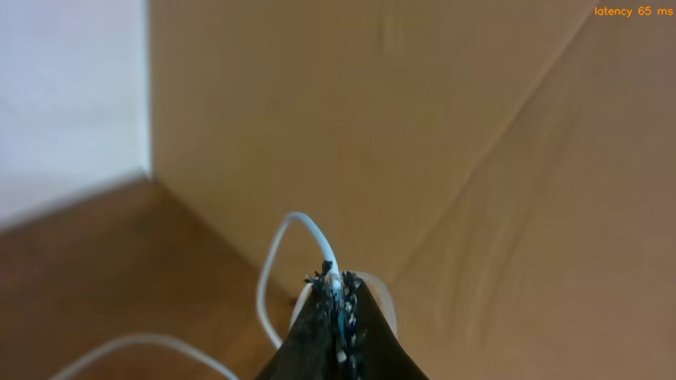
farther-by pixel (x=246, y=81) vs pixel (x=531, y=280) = 0.079 m
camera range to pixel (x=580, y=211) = 0.256 m
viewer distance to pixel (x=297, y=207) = 0.411 m
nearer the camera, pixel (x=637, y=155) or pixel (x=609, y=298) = pixel (x=637, y=155)
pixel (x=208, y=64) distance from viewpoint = 0.394 m
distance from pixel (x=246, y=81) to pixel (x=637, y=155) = 0.347 m
